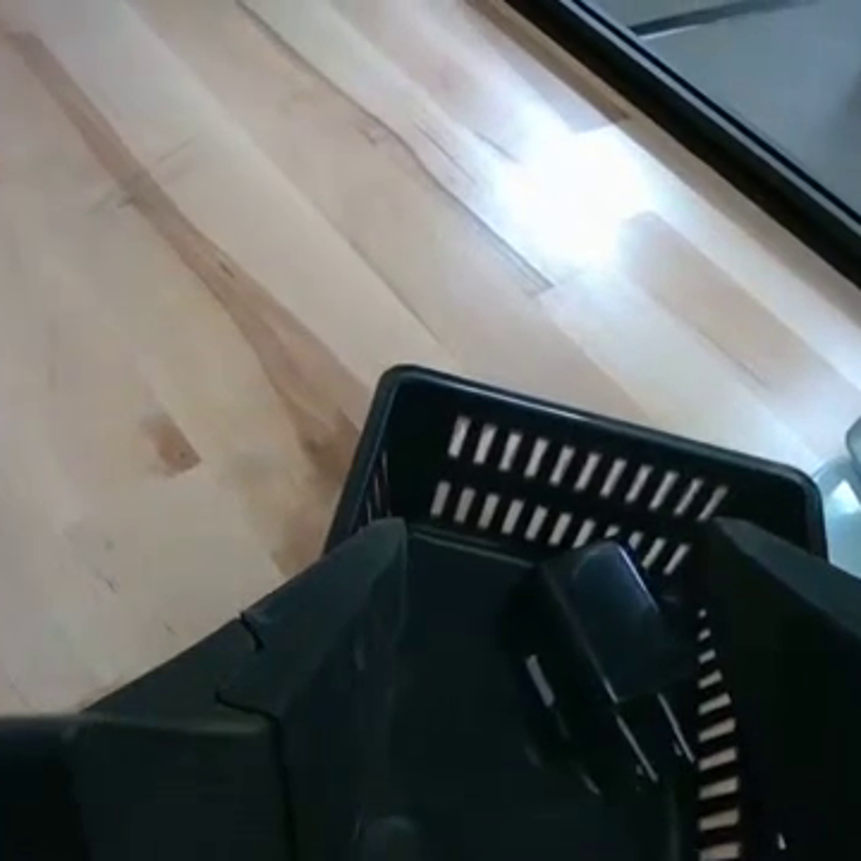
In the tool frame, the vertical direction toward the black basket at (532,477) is down.
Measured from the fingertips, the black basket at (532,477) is 0.09 m away.
